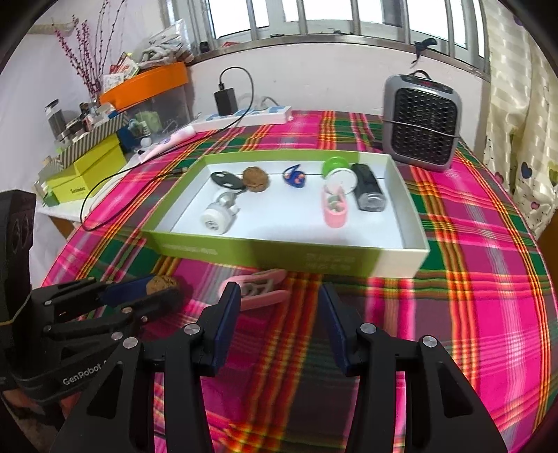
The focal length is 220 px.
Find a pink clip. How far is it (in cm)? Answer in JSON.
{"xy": [256, 286], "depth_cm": 15.0}
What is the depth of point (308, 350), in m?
0.12
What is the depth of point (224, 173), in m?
0.26
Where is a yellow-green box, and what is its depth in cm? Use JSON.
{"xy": [113, 159], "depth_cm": 39.3}
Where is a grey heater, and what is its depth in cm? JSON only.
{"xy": [421, 109], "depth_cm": 19.6}
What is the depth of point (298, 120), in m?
0.43
